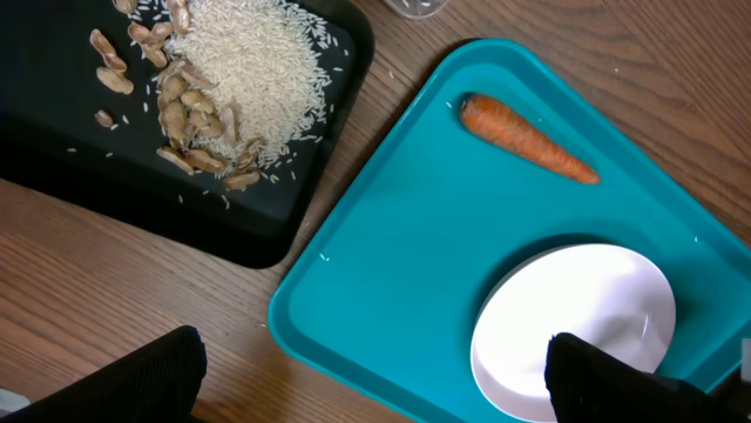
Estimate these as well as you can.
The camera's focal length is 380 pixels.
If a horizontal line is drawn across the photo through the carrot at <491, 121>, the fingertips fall below it.
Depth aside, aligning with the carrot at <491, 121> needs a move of 8.0 cm right and 1.2 cm up.
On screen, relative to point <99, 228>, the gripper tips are lower.
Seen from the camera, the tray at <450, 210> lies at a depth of 31.3 cm.
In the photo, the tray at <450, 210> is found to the right of the gripper.
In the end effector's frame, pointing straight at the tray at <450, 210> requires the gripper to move down.
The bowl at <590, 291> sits 31.8 cm from the gripper's fingertips.
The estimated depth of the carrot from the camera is 26.8 cm.
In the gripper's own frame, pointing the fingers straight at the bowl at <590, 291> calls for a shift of 19.4 cm right and 14.4 cm down.
